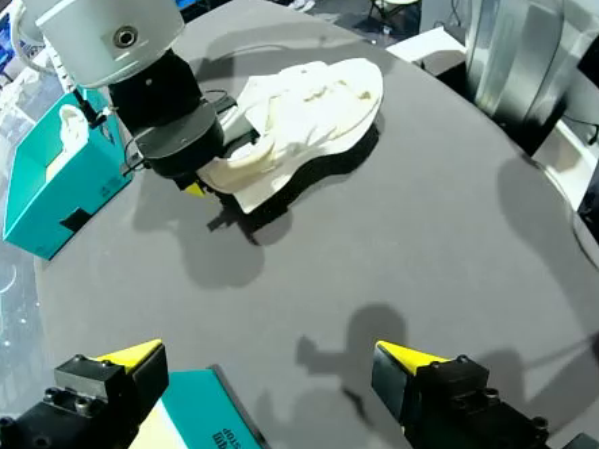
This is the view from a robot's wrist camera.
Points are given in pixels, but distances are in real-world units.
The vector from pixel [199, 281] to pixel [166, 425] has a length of 21.9 centimetres.
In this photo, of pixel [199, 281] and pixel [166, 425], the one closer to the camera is pixel [166, 425].
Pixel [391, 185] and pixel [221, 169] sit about 23.9 centimetres from each other.
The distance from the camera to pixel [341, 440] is 27.4 centimetres.
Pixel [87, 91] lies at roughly 47.6 centimetres from the camera.
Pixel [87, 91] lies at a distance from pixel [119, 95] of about 51.3 centimetres.
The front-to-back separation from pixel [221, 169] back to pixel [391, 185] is 8.9 centimetres.
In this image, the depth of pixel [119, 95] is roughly 17.1 centimetres.
